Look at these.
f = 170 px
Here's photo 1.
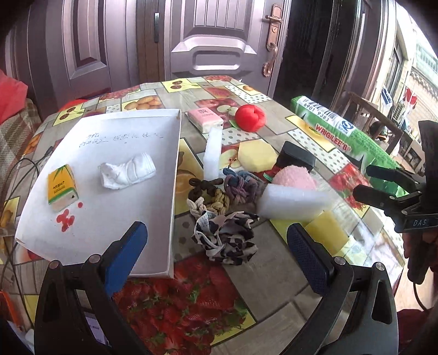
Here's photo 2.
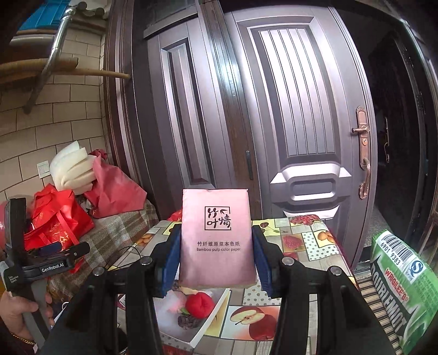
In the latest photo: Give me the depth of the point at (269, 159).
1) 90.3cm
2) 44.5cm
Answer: 1
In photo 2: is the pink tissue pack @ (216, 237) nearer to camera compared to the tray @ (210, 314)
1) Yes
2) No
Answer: 1
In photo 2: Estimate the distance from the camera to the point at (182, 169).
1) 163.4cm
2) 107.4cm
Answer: 2
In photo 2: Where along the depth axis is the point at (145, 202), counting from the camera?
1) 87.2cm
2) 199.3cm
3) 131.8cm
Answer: 1
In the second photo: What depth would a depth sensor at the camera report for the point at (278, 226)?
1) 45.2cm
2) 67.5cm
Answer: 2
